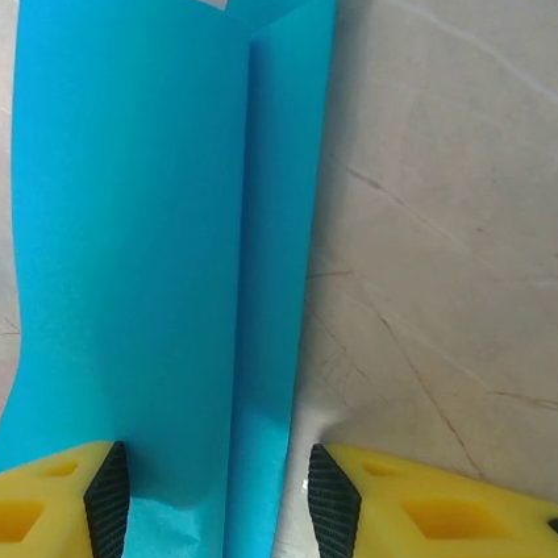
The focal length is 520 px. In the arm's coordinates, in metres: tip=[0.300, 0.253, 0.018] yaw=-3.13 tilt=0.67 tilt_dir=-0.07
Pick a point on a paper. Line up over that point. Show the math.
Paper: pixel (169, 111)
Where the gripper would land: (221, 466)
Gap right in the image ≈ -0.004 m
Gap up in the image ≈ 0.062 m
Image right, in the arm's axes = (cos(yaw), sin(yaw)) = (cos(-3.13), sin(-3.13)) = (-1.000, -0.012)
Image up, in the arm's axes = (-sin(yaw), cos(yaw)) = (0.012, -1.000)
Move = gap right · image right + gap up · image up = -0.004 · (-1.000, -0.012) + 0.062 · (0.012, -1.000) = (0.005, -0.062) m
New position = tip + move = (0.300, 0.253) + (0.005, -0.062) = (0.305, 0.191) m
Length of the move = √(0.005² + (-0.062)²) = 0.062 m
Lined up to begin with (within 0.02 m)? 0.062 ≥ 0.02, so no
